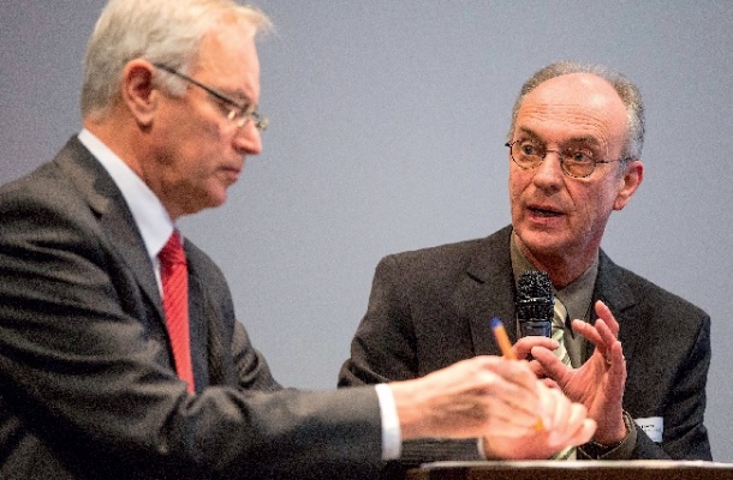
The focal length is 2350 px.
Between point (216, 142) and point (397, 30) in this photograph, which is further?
point (397, 30)

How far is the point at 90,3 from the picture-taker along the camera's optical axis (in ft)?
21.9

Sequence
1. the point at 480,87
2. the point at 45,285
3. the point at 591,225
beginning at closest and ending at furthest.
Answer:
the point at 45,285 < the point at 591,225 < the point at 480,87

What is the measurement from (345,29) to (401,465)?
253 centimetres

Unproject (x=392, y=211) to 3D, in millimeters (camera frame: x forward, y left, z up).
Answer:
(6898, -76, 83)

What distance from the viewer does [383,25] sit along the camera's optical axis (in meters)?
7.00

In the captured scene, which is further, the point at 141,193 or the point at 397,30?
the point at 397,30

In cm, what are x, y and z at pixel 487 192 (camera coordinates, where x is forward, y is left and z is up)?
(702, -36, 14)

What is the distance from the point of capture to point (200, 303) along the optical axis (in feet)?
14.6

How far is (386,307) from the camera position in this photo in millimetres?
5934

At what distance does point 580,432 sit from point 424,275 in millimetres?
1958

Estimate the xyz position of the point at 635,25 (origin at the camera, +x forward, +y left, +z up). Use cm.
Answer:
(734, -84, 67)

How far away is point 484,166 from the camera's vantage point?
704 centimetres

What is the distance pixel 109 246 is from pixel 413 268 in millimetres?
2326

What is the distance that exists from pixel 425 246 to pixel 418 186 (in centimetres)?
18

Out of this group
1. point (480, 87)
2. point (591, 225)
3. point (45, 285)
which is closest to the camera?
point (45, 285)

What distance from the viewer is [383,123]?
6.93m

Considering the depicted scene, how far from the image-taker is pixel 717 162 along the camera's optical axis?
7465 mm

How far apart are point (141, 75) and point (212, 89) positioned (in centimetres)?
14

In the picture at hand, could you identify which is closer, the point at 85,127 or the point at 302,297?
the point at 85,127

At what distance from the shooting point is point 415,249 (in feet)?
22.1

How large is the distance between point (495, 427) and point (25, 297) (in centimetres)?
78

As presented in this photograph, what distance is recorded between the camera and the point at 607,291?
6105 millimetres
